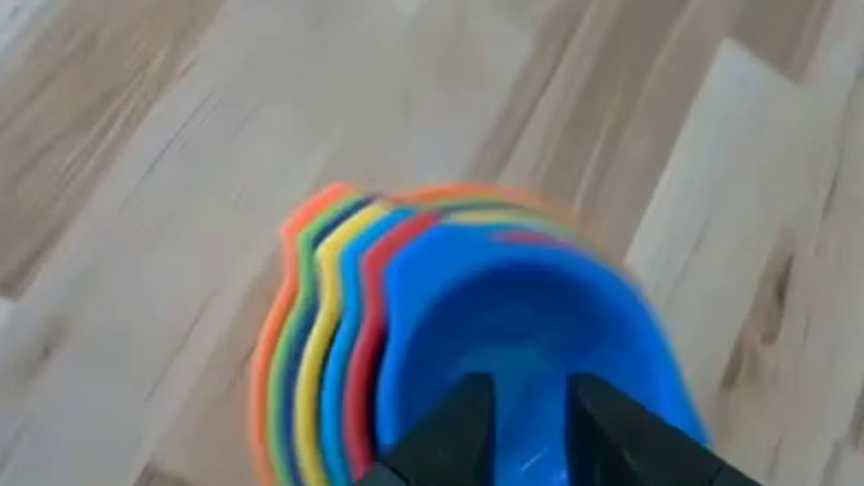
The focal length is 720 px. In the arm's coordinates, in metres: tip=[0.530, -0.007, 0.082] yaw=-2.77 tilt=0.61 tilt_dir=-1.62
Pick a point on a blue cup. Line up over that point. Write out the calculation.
Blue cup: pixel (522, 356)
Going straight down, the gripper lands at: (423, 416)
Gap right in the image ≈ 0.005 m
Gap up in the image ≈ 0.011 m
Image right, in the arm's axes = (cos(yaw), sin(yaw)) = (cos(-2.77), sin(-2.77)) = (-0.932, -0.363)
Image up, in the arm's axes = (-sin(yaw), cos(yaw)) = (0.363, -0.932)
Move = gap right × image right + gap up × image up = 0.005 × (-0.932, -0.363) + 0.011 × (0.363, -0.932) = (-0.001, -0.012) m
Goal = tip + move = (0.530, -0.007) + (-0.001, -0.012) = (0.529, -0.019) m
Distance to move = √((-0.001)² + (-0.012)²) = 0.012 m
Lined up to begin with (within 0.02 m)? 0.012 < 0.02, so yes
